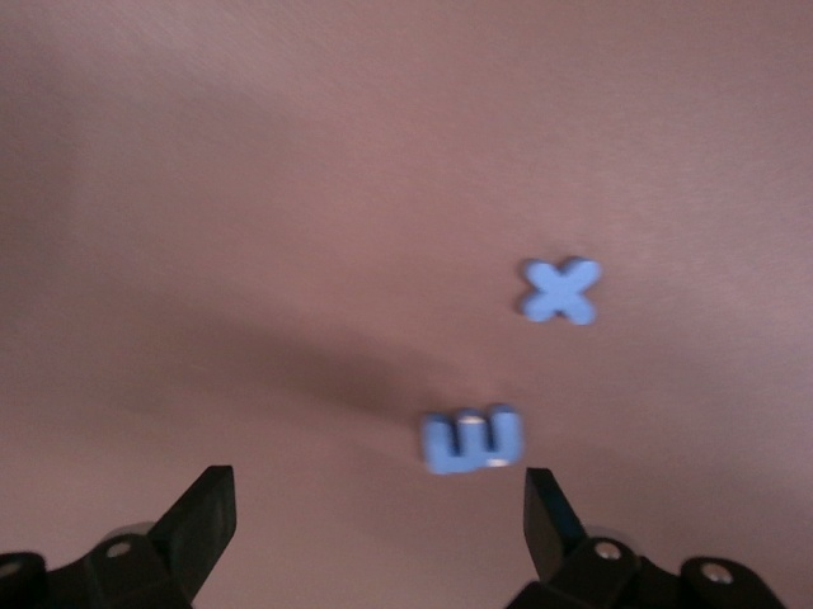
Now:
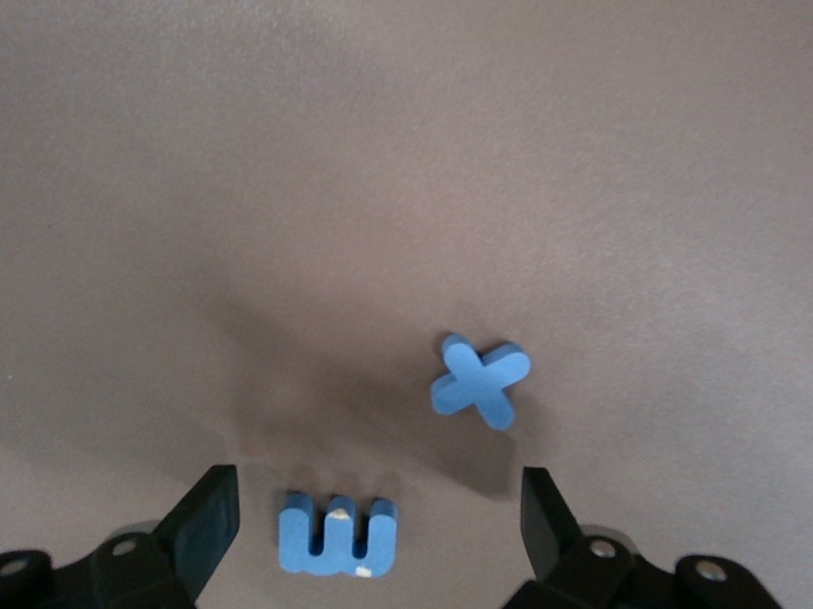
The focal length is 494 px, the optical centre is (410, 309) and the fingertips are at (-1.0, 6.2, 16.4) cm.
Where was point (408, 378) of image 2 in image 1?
[501, 299]
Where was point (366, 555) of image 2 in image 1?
[498, 448]
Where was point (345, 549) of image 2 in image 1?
[480, 447]
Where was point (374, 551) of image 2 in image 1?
[503, 444]
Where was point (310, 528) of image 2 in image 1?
[448, 436]
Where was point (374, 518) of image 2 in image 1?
[496, 418]
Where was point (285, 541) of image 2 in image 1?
[429, 450]
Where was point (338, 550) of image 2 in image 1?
[475, 448]
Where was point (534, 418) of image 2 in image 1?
[610, 311]
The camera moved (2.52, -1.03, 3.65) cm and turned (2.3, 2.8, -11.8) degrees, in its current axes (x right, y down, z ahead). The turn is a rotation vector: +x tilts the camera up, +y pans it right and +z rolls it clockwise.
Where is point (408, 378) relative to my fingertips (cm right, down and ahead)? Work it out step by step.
Match in image 1: (501, 299)
Lens distortion: small
Without the rotation = (501, 299) rotated by (-2.3, -2.8, 11.8) degrees = (475, 335)
Parallax in x = 475 − 408 = 67 px
Pixels from centre = 475 − 410 = 65 px
Depth = (focal length × move right − pixels from centre × move ahead) ÷ parallax = (494 × 2.52 − 65 × 3.65) ÷ 67 = (1244.88 − 237.25) ÷ 67 = 1007.63 ÷ 67 = 15.0 cm
Right of the camera = (x − centre x) × depth ÷ focal length = (408 − 410) × 15.0 ÷ 494 = -0.1 cm
Down from the camera = (y − centre y) × depth ÷ focal length = (378 − 309) × 15.0 ÷ 494 = 2.1 cm
From the fingertips = (right, down, depth) − fingertips = (-0.1, 2.1, 15.0) − (-1.0, 6.2, 16.4) = (0.9, -4.1, -1.4) cm
If I closed now, would that point be between the fingertips? no
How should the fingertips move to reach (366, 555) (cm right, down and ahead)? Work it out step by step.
Match in image 1: (498, 448)
Lens distortion: small
Without the rotation = (498, 448) rotated by (-2.3, -2.8, 11.8) degrees = (442, 481)
Parallax in x = 442 − 366 = 76 px
Pixels from centre = 442 − 410 = 32 px
Depth = (focal length × move right − pixels from centre × move ahead) ÷ parallax = (494 × 2.52 − 32 × 3.65) ÷ 76 = (1244.88 − 116.8) ÷ 76 = 1128.08 ÷ 76 = 14.8 cm
Right of the camera = (x − centre x) × depth ÷ focal length = (366 − 410) × 14.8 ÷ 494 = -1.3 cm
Down from the camera = (y − centre y) × depth ÷ focal length = (555 − 309) × 14.8 ÷ 494 = 7.4 cm
From the fingertips = (right, down, depth) − fingertips = (-1.3, 7.4, 14.8) − (-1.0, 6.2, 16.4) = (-0.3, 1.2, -1.6) cm
If I closed now, would that point be between the fingertips? yes
